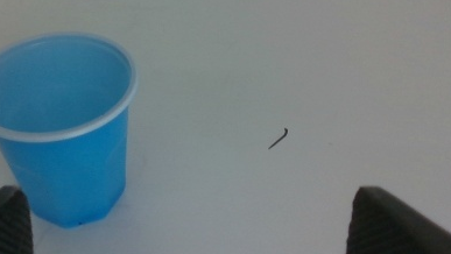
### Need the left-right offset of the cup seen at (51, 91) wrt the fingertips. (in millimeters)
left: 64 millimeters

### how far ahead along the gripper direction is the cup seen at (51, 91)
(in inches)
6 inches

